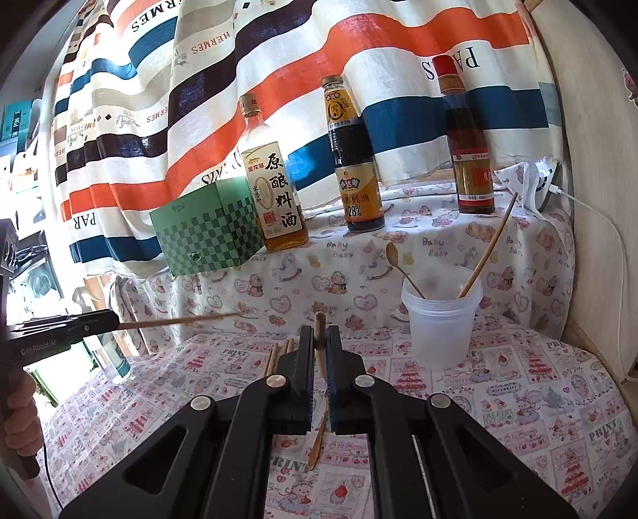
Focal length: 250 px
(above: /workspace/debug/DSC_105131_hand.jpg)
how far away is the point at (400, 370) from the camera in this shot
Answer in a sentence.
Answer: In camera coordinates, the point at (400, 370) has a depth of 279 mm.
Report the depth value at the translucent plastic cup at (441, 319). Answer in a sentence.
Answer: The estimated depth of the translucent plastic cup at (441, 319) from the camera is 226 mm.
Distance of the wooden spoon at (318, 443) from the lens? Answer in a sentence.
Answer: The estimated depth of the wooden spoon at (318, 443) from the camera is 205 mm.
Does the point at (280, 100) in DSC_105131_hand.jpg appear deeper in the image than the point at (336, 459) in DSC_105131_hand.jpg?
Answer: Yes
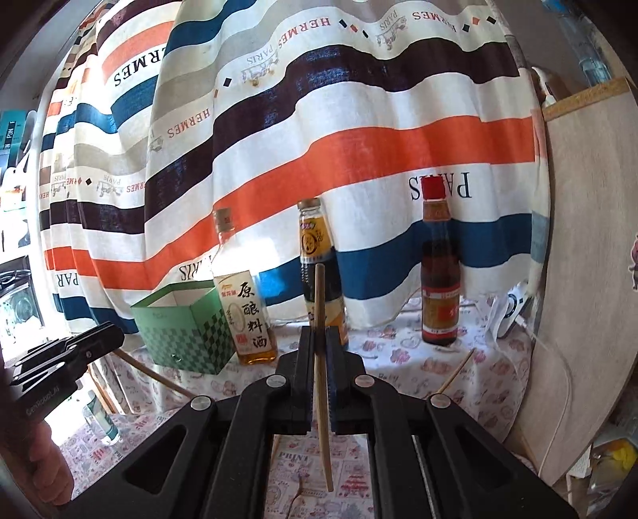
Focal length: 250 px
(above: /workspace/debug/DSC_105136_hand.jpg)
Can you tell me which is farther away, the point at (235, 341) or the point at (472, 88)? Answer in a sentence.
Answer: As for the point at (235, 341) and the point at (472, 88), the farther away is the point at (235, 341).
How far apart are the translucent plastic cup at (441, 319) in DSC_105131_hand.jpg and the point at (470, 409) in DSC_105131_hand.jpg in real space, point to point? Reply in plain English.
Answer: Straight-line distance, the translucent plastic cup at (441, 319) in DSC_105131_hand.jpg to the point at (470, 409) in DSC_105131_hand.jpg: 107 mm.
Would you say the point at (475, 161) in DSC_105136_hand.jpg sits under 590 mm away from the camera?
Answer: Yes
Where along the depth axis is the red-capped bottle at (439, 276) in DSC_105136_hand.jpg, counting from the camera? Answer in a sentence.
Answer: Judging by eye, the red-capped bottle at (439, 276) in DSC_105136_hand.jpg is 326 mm from the camera.
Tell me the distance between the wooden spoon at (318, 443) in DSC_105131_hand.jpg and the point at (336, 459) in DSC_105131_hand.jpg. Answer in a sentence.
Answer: The Euclidean distance from the wooden spoon at (318, 443) in DSC_105131_hand.jpg to the point at (336, 459) in DSC_105131_hand.jpg measures 29 mm.
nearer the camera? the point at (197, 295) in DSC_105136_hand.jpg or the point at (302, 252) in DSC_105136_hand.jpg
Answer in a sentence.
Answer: Comparing how far the point at (197, 295) in DSC_105136_hand.jpg and the point at (302, 252) in DSC_105136_hand.jpg are from the camera, the nearer is the point at (302, 252) in DSC_105136_hand.jpg.
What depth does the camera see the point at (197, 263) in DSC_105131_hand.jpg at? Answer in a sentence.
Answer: The point at (197, 263) in DSC_105131_hand.jpg is at a depth of 382 mm.
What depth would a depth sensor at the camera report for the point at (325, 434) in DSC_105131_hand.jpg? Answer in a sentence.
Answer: The z-distance from the camera to the point at (325, 434) in DSC_105131_hand.jpg is 215 mm.
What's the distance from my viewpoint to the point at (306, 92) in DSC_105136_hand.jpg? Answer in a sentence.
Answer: Along the camera's viewing axis, the point at (306, 92) in DSC_105136_hand.jpg is 247 mm out.
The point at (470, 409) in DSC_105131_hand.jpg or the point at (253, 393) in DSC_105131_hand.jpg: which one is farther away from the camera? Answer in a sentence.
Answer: Between the point at (470, 409) in DSC_105131_hand.jpg and the point at (253, 393) in DSC_105131_hand.jpg, the one lying at greater depth is the point at (470, 409) in DSC_105131_hand.jpg.
